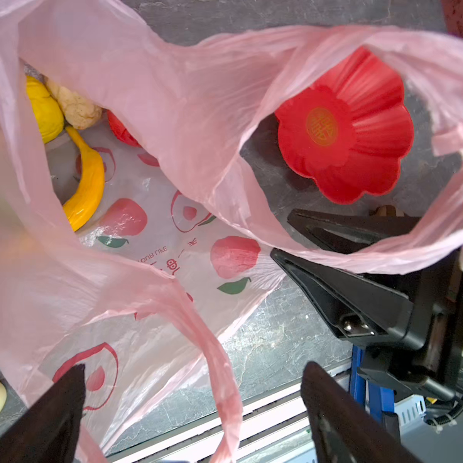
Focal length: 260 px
the glossy plastic bag near 147,248 horizontal side vs hand = left
the glossy plastic bag near 147,248 forward separation from the jaw tips along the approach axis = 23.7 centimetres
